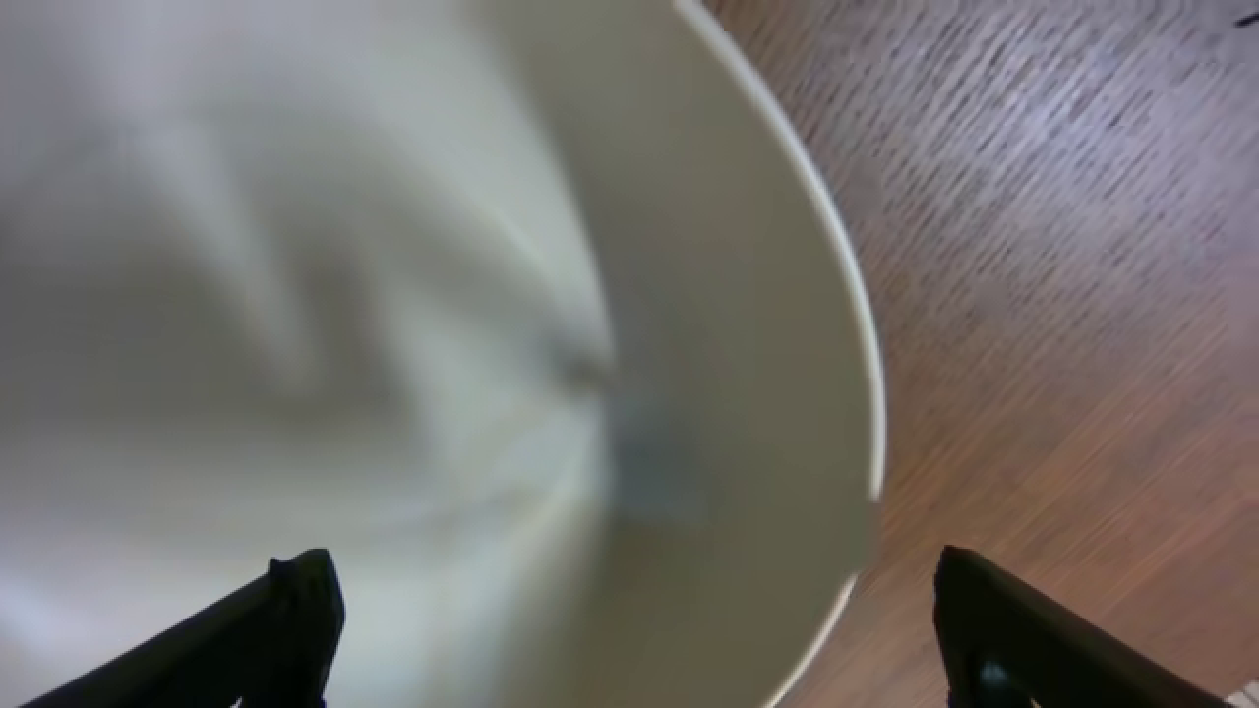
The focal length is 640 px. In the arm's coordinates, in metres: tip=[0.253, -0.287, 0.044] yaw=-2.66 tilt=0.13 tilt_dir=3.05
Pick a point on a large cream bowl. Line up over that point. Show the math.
Large cream bowl: at (394, 295)
Going straight down, the gripper lands at: (599, 397)
Offset right in the image: about -0.040 m
Offset up in the image: about 0.025 m
Image right, in the arm's axes = (cos(yaw), sin(yaw)) = (cos(-2.66), sin(-2.66)) = (-0.886, -0.463)
Image up, in the arm's axes = (-sin(yaw), cos(yaw)) = (0.463, -0.886)
Move = offset right * image right + offset up * image up = -0.040 * (-0.886, -0.463) + 0.025 * (0.463, -0.886) = (0.047, -0.004) m
New position = tip + move = (0.253, -0.287) + (0.047, -0.004) = (0.300, -0.291) m
Length of the move = sqrt(0.047^2 + (-0.004)^2) = 0.047 m
Lined up before moving (within 0.02 m)? 0.047 >= 0.02, so no
